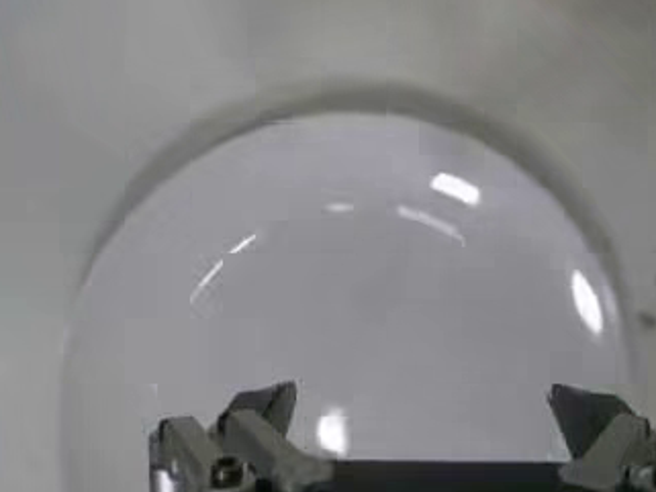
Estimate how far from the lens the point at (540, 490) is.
Depth: 15.0cm.
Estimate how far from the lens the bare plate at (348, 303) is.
Depth: 38.7cm.
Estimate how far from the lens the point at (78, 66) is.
Depth: 37.9cm.
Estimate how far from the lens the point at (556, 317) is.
Depth: 38.9cm.
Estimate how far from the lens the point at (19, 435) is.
Depth: 37.9cm.
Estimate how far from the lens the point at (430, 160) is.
Depth: 37.3cm.
